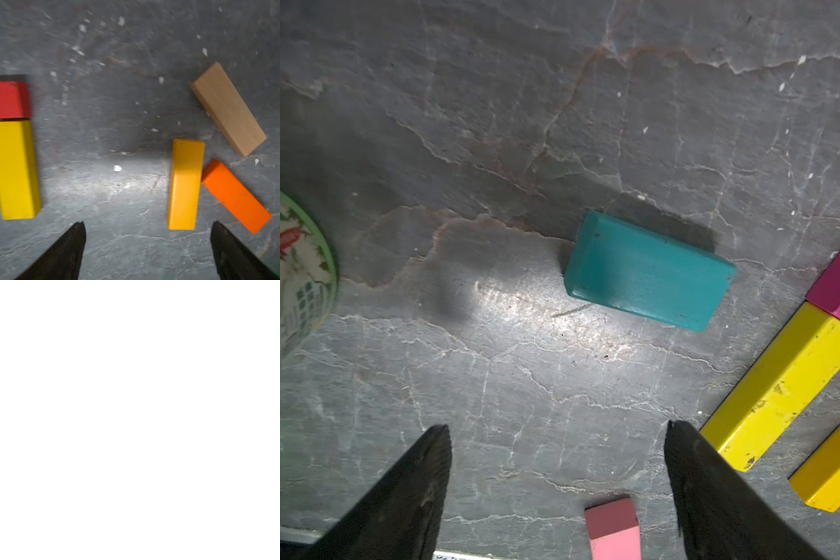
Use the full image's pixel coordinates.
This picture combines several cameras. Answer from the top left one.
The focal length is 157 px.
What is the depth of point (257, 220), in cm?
17.8
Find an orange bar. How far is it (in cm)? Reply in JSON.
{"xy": [236, 196], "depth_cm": 17.2}
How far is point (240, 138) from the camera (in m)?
0.161
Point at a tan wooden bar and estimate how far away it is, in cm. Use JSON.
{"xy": [227, 109], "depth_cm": 15.5}
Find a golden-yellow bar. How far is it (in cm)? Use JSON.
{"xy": [185, 184], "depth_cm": 16.4}
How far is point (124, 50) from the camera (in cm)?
15.2
